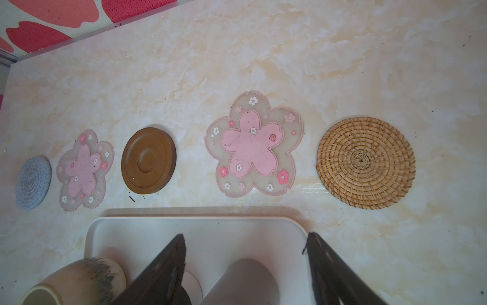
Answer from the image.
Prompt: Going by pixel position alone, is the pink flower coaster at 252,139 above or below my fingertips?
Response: above

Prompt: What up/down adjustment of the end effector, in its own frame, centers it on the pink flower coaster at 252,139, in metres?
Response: 0.021 metres down

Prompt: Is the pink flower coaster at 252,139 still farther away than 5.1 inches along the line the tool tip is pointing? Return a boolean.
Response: true

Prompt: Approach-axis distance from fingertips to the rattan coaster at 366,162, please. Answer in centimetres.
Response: ~11.8 centimetres

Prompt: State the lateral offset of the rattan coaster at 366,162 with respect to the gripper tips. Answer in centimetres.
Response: 15.2 centimetres right

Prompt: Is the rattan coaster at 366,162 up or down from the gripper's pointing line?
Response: down

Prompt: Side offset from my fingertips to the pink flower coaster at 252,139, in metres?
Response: 0.014 metres right

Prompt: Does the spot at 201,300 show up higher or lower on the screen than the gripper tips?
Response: lower

